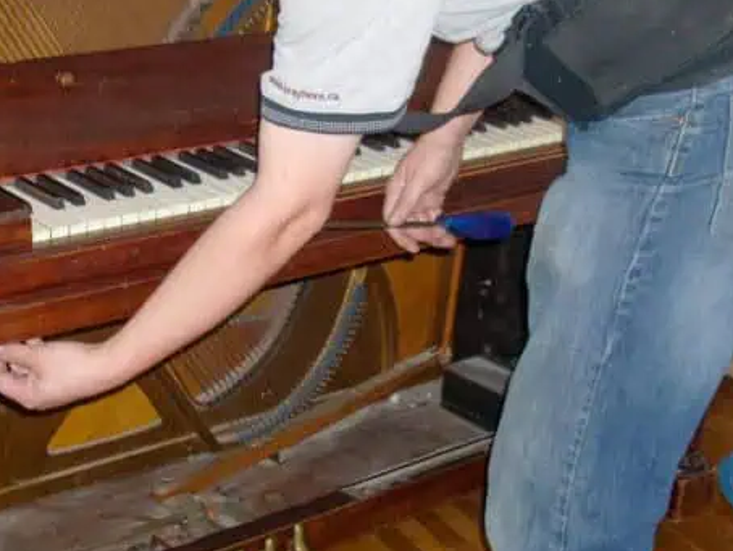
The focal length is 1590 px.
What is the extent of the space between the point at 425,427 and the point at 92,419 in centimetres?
66

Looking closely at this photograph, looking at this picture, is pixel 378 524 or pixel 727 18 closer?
pixel 727 18

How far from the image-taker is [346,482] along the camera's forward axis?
2.69 metres

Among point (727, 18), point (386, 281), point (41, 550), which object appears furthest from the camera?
point (386, 281)

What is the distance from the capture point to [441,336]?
3060mm

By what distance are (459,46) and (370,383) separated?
983 millimetres

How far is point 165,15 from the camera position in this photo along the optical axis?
2.27m

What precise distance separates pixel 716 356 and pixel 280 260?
500mm

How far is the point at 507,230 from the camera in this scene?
6.72 feet

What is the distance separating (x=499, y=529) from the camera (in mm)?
1773

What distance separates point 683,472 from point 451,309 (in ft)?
1.71

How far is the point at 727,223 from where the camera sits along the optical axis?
163 cm

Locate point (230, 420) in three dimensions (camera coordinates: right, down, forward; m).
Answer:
(-0.23, 0.25, 2.72)

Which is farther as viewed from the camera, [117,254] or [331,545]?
[331,545]

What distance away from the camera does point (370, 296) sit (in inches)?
112

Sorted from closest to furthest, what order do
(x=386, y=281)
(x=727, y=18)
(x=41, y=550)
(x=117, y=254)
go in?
1. (x=727, y=18)
2. (x=117, y=254)
3. (x=41, y=550)
4. (x=386, y=281)

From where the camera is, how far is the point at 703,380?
1.70 m

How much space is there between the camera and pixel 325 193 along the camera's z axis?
145 cm

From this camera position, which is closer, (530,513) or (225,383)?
(530,513)

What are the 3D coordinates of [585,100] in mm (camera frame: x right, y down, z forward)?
(222, -177, 1613)

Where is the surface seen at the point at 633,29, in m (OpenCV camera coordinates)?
(0.26, -0.24, 1.55)

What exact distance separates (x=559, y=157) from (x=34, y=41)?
790 millimetres

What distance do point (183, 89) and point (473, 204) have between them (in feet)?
1.47
